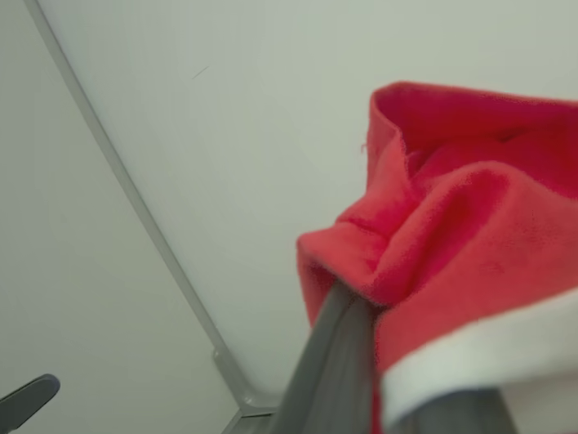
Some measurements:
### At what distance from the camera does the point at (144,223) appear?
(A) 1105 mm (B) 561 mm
(A) 1105 mm

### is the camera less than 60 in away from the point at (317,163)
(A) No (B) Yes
(B) Yes

